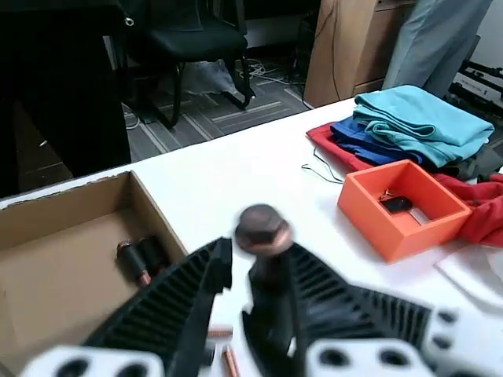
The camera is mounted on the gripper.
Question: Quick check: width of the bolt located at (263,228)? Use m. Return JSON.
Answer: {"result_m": 0.020}

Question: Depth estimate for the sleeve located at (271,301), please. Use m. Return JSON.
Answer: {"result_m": 0.137}

